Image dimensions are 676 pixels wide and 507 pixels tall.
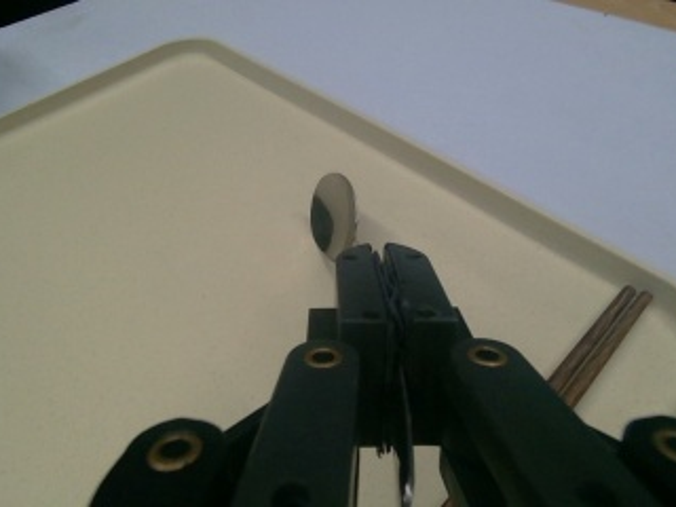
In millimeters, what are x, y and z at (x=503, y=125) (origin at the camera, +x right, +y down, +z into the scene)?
(96, -74, 265)

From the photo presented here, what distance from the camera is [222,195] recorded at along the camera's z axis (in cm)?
24.2

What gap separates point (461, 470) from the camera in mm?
68

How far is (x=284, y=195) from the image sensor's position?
0.238m

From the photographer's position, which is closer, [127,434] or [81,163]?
[127,434]

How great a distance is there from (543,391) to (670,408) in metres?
0.131

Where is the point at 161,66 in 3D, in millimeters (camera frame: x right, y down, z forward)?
(-129, -137, 335)

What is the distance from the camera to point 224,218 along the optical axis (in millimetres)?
231

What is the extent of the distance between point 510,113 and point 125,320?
0.236m

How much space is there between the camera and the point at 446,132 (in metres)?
0.266

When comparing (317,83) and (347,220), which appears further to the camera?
(317,83)

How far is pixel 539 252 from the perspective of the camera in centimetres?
20.1

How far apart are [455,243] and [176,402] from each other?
0.134 m

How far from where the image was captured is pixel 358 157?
252 millimetres

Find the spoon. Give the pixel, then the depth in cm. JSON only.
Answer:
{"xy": [334, 208], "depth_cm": 19.1}

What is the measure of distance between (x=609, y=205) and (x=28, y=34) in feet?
1.572

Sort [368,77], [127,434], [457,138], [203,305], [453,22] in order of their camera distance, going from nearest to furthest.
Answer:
[127,434], [203,305], [457,138], [368,77], [453,22]

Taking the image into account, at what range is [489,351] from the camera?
72 mm
